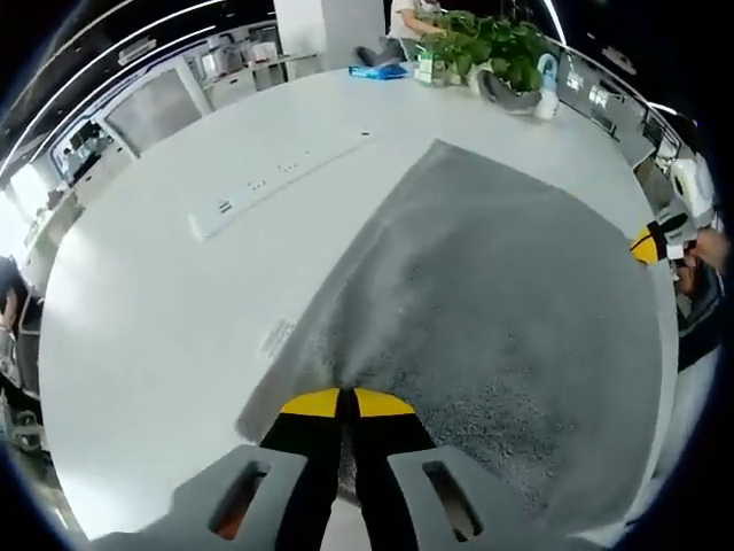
Question: Camera distance of the spot at pixel (424,419)? Reply in plain English.
Answer: About 10.4 cm.

Question: What distance separates the spot at pixel (333,328) from the camera? Reply in plain English.
Answer: 13.6 cm from the camera.

Question: How far does the camera sit from the spot at pixel (518,401)? Reply in plain English.
Answer: Estimated at 10.1 cm.

Question: nearer the camera? the spot at pixel (164,377) or the spot at pixel (157,226)
Reply in plain English.
Answer: That's the spot at pixel (164,377).

Question: Checking: how far is the spot at pixel (384,310) from my camera right now? Reply in plain English.
Answer: 13.9 cm.

